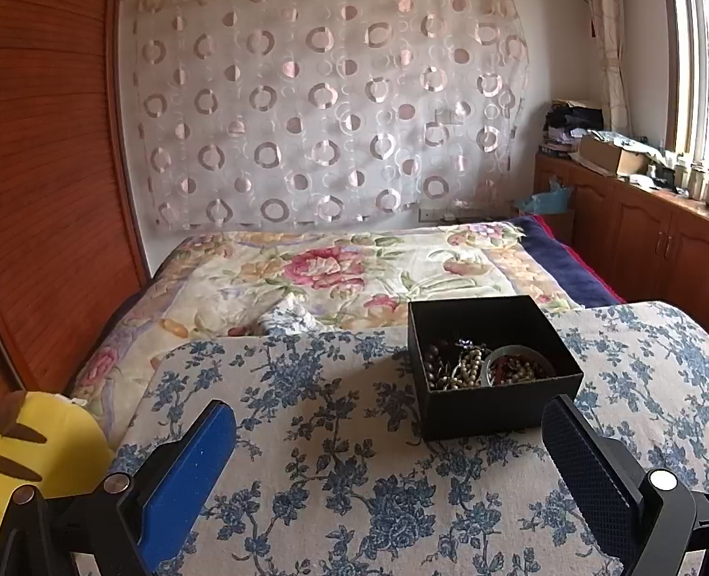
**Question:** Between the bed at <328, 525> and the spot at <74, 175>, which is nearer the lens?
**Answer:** It's the bed at <328, 525>.

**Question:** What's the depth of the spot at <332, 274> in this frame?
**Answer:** It's roughly 1214 millimetres from the lens.

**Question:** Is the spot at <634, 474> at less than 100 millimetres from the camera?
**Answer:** yes

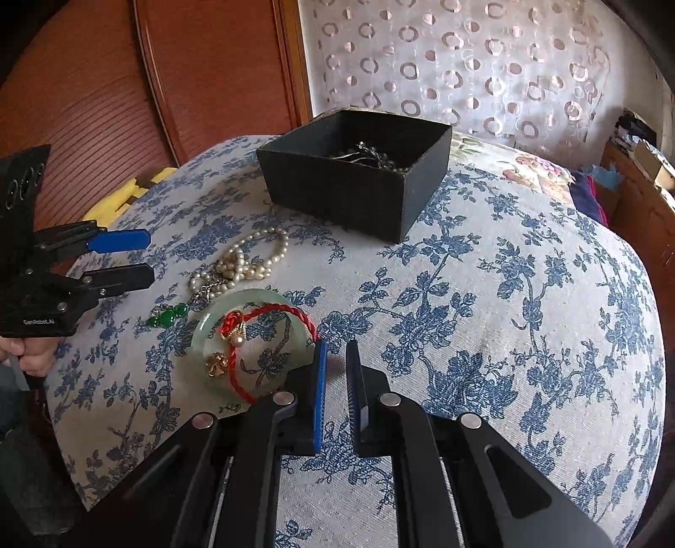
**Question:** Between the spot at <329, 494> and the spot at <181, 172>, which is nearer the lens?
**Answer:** It's the spot at <329, 494>.

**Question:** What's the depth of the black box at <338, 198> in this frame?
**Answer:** It's roughly 177 millimetres from the lens.

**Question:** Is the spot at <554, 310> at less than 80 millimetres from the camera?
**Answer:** no

